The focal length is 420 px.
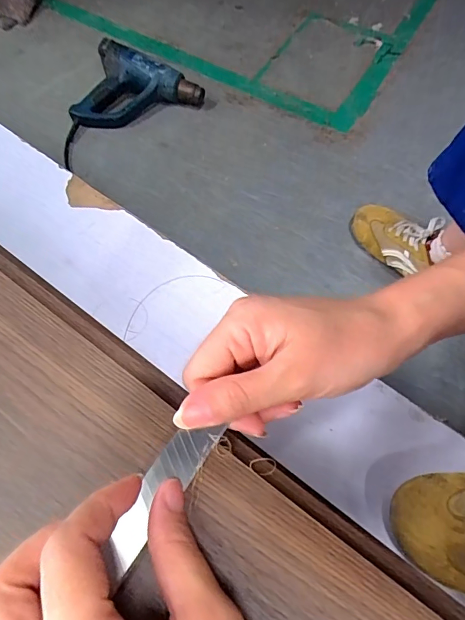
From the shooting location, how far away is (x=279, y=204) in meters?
0.788

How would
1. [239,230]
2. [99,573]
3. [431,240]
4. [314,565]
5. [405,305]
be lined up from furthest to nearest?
[239,230] → [431,240] → [405,305] → [314,565] → [99,573]

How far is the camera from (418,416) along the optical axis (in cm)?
44.6

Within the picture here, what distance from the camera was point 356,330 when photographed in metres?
0.200

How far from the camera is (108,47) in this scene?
888 mm

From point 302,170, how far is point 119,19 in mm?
678

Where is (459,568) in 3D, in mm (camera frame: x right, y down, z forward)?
(191, 217, 355)

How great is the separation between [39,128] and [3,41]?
1.102ft

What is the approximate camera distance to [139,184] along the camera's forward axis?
0.795m

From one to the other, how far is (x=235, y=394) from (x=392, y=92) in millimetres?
947

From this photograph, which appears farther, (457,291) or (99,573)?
(457,291)

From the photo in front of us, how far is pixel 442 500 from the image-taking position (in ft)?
1.221

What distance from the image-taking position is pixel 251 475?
18.8cm

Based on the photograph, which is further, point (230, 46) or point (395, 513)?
point (230, 46)

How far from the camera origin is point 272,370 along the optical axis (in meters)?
0.193

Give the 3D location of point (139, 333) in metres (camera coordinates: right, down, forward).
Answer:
(-0.107, 0.027, 0.485)

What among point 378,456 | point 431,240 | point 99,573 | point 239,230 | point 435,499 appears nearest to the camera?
point 99,573

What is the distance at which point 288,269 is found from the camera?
28.28 inches

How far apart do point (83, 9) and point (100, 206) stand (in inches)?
32.64

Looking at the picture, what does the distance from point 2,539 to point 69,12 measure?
1258mm

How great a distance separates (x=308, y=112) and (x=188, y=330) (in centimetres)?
62.4

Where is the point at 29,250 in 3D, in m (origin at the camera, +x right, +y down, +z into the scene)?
(-0.255, -0.075, 0.531)

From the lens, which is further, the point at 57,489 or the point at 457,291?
the point at 457,291
